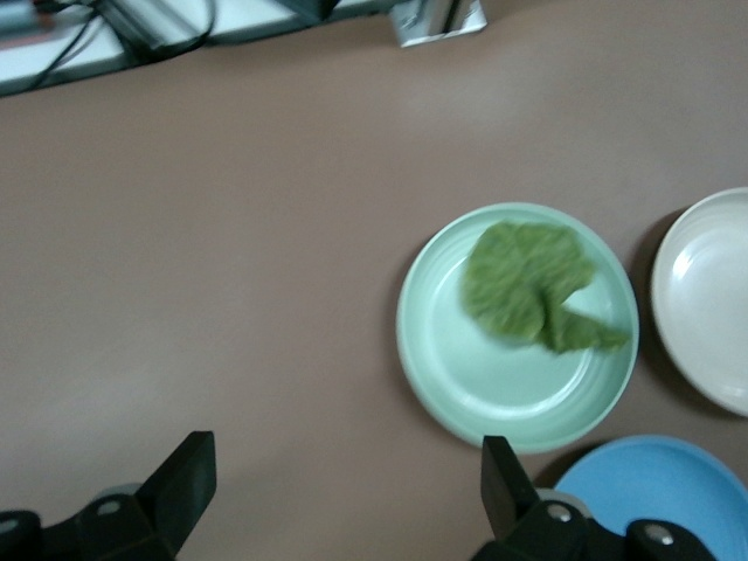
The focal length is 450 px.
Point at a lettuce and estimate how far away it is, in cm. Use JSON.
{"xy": [523, 284], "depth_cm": 38.3}
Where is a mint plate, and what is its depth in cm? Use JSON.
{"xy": [423, 352], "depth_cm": 36.5}
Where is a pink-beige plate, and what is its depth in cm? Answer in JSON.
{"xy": [707, 298], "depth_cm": 40.5}
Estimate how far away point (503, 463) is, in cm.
12.9
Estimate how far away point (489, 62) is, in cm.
42.7
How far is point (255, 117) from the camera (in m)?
0.40
